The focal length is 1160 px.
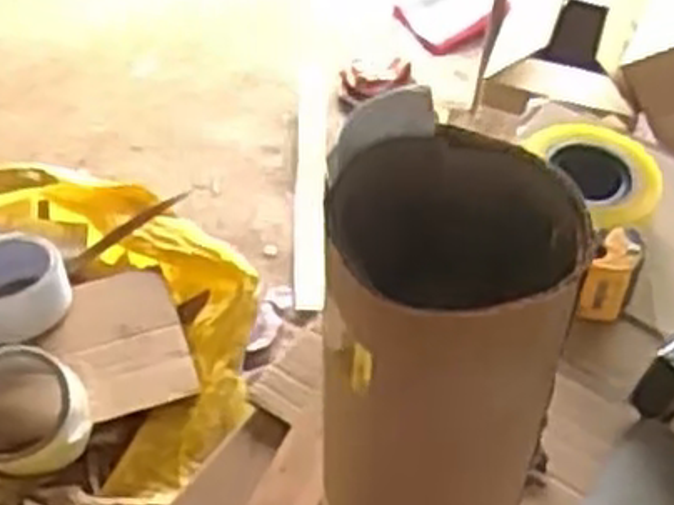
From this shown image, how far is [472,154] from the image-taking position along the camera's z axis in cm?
55.1

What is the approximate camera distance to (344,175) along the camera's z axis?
0.539m

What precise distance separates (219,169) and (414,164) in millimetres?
1641

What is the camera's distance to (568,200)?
0.525 metres

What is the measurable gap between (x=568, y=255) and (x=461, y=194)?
0.196 ft

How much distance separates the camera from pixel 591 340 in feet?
3.104

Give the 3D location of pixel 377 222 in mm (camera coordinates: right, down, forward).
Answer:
(19, -14, 544)

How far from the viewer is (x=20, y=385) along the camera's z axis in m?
0.903

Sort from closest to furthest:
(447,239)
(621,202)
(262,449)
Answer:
1. (447,239)
2. (262,449)
3. (621,202)

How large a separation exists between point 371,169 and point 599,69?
1.314m

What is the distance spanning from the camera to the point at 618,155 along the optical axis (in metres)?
0.994

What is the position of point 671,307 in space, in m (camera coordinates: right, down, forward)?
(0.293, 0.048, 1.006)

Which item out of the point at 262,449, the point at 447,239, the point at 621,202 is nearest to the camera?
the point at 447,239

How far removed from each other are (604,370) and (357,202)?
0.458 metres

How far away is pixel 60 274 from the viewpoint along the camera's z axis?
0.958 m

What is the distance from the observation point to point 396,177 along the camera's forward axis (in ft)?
1.791

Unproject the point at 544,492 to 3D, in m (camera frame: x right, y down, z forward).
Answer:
(0.147, 0.170, 0.815)

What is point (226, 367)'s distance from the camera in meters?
0.930

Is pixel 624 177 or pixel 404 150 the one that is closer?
pixel 404 150

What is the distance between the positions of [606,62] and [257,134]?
0.695 meters

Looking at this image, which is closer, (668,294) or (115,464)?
(115,464)

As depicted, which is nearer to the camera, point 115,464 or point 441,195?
point 441,195

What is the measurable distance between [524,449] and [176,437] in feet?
1.152
